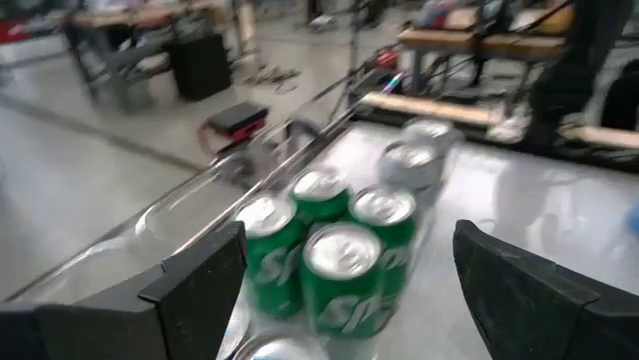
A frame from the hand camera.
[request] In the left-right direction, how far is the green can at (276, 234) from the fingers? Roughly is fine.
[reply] left: 48 mm
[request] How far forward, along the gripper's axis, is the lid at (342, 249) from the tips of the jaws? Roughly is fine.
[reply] 117 mm
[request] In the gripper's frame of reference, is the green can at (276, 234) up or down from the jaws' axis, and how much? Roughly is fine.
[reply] down: 76 mm
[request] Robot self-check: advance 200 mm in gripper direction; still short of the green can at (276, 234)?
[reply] no
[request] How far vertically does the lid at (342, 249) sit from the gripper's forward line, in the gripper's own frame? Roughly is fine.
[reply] down: 76 mm
